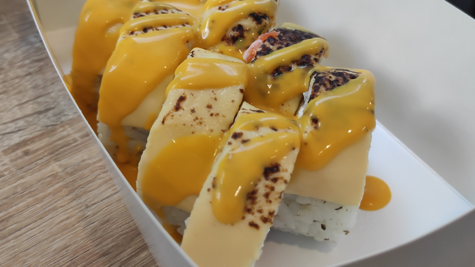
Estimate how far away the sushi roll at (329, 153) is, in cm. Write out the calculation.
Opposite edges: (354, 69), (315, 239)
Physical size ≈ 5.8 cm
Size in pixels = sqrt((354 - 315)^2 + (239 - 69)^2) = 174 px
Focal length ≈ 490 px
Depth = focal length * physical size / size in pixels = 490 * 5.8 / 174 = 16.3 cm
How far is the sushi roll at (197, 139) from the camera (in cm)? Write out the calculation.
Opposite edges: (222, 54), (152, 208)
Physical size ≈ 5.7 cm
Size in pixels = sqrt((222 - 152)^2 + (208 - 54)^2) = 169 px
Depth = focal length * physical size / size in pixels = 490 * 5.7 / 169 = 16.5 cm
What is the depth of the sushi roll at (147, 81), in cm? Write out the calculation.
Opposite edges: (182, 11), (118, 166)
Physical size ≈ 6.3 cm
Size in pixels = sqrt((182 - 118)^2 + (166 - 11)^2) = 168 px
Depth = focal length * physical size / size in pixels = 490 * 6.3 / 168 = 18.4 cm
